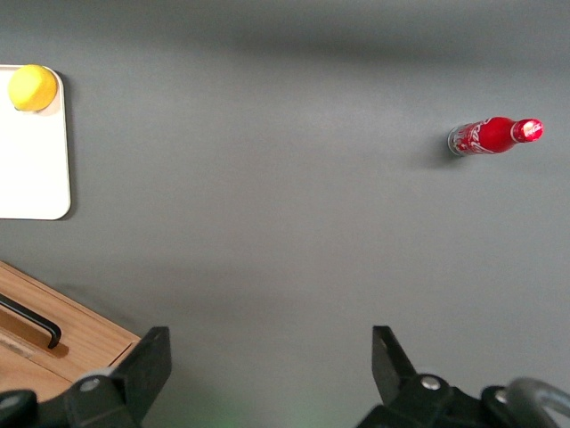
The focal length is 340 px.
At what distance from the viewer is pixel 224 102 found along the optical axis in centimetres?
58.6

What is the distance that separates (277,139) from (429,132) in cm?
26.1

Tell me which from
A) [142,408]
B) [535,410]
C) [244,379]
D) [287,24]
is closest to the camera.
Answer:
[535,410]

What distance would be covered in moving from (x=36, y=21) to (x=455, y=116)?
0.727 m

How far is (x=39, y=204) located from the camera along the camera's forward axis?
615mm

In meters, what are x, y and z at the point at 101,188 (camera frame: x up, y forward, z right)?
(0.046, 0.610, -0.336)

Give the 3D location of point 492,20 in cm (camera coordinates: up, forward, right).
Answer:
(31.8, 55.6, 33.4)

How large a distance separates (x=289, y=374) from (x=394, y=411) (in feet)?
2.047

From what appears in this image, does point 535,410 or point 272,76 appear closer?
point 535,410

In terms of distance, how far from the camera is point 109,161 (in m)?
0.603

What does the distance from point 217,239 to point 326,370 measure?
32.1 cm

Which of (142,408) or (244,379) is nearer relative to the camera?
(142,408)

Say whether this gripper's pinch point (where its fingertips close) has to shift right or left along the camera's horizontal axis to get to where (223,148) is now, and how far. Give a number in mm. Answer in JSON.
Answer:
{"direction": "left", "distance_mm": 103}

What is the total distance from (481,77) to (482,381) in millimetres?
552

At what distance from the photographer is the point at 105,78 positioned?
0.585 m

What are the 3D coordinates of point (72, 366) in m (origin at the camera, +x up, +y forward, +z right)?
(-0.225, 0.503, -0.320)

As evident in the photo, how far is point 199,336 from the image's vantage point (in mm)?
641

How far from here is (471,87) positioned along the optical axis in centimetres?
57.2

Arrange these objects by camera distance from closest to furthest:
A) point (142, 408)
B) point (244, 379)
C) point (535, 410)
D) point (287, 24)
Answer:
point (535, 410) → point (142, 408) → point (287, 24) → point (244, 379)

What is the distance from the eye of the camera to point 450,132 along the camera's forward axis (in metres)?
0.583

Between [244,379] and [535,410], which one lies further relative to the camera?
[244,379]

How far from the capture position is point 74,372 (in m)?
0.498

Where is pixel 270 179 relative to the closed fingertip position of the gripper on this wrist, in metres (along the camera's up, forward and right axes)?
(0.114, 0.446, -0.023)

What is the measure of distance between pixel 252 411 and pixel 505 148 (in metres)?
0.628

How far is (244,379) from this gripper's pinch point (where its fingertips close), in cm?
56.7

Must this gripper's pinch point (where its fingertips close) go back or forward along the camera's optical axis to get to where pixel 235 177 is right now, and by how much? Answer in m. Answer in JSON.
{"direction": "forward", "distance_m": 0.447}

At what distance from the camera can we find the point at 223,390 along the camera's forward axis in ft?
2.152
